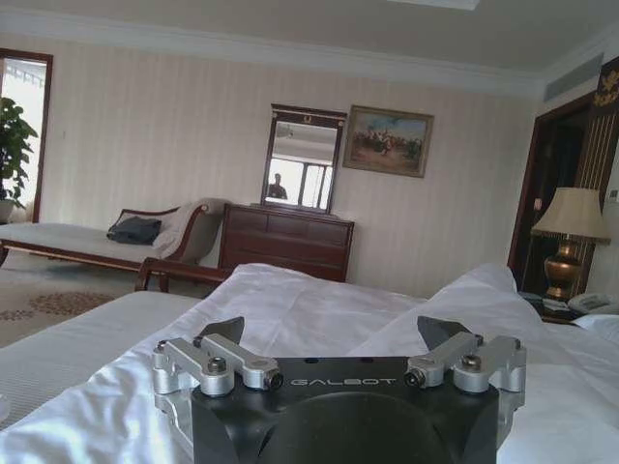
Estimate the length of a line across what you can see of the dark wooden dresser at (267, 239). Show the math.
Actual size ≈ 113.4 cm
Opposite edges: (222, 235), (349, 249)
Size in pixels = √((349 - 222)² + (249 - 235)²) = 128 px
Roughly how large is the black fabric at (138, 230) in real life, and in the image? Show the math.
Actual size ≈ 44.1 cm
Opposite edges: (108, 230), (159, 230)
Size in pixels = 159 - 108 = 51 px
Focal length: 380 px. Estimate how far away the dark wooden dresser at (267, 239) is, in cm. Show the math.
Depth = focal length × actual size / size in pixels = 380 × 113.4 / 128 = 336.7 cm
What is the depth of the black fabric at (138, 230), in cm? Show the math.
Depth = focal length × actual size / size in pixels = 380 × 44.1 / 51 = 328.6 cm
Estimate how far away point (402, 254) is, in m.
3.789
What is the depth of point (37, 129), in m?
4.019
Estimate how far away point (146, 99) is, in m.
3.845
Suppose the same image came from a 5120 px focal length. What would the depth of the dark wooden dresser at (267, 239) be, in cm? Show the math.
Depth = focal length × actual size / size in pixels = 5120 × 113.4 / 128 = 4536.0 cm
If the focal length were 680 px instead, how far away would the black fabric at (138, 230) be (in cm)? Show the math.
Depth = focal length × actual size / size in pixels = 680 × 44.1 / 51 = 588.0 cm
